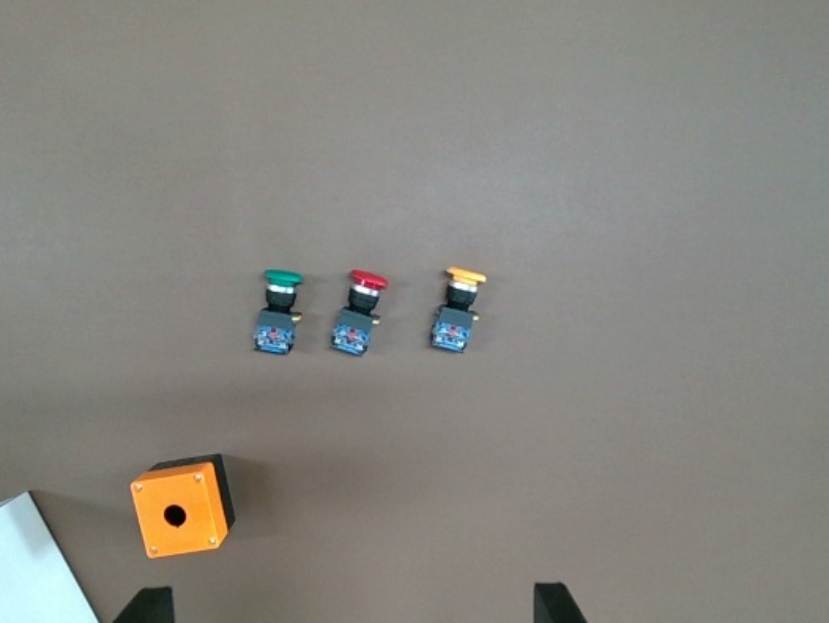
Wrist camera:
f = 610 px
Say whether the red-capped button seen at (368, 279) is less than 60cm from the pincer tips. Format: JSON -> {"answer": true}
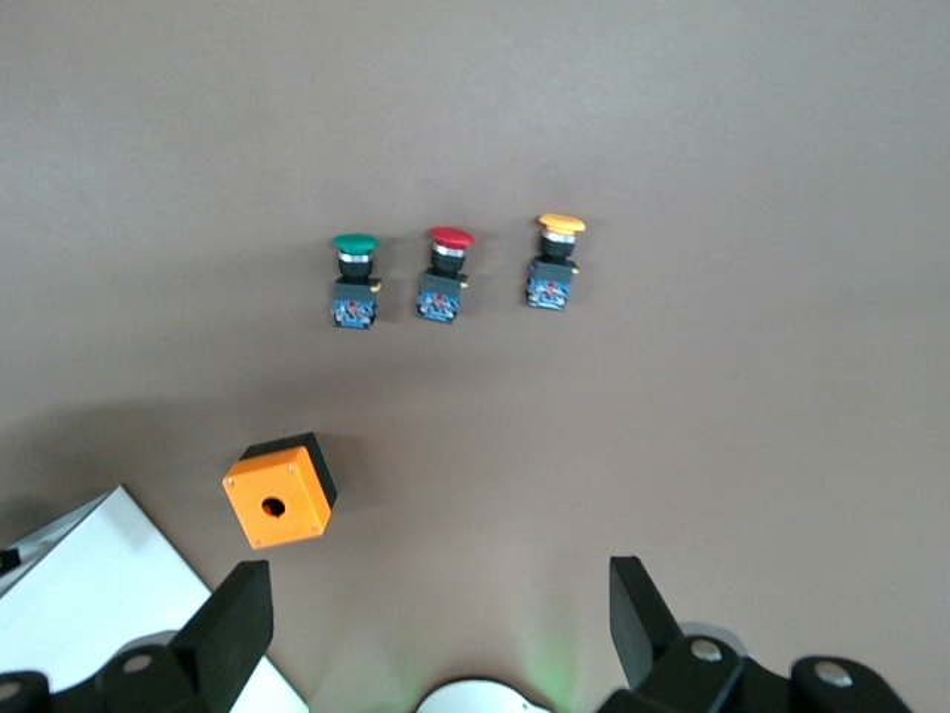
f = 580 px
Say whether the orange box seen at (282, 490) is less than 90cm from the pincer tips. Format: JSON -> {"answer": true}
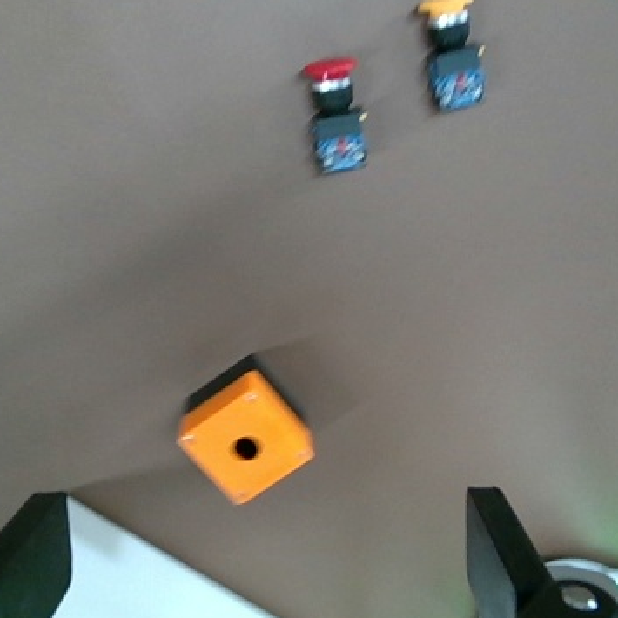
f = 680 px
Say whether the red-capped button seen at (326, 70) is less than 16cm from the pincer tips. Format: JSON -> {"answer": false}
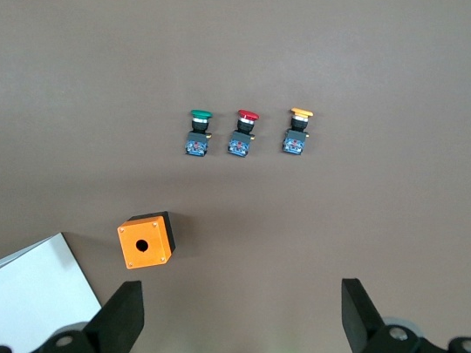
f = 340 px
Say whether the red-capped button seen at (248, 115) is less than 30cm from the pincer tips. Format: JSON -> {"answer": false}
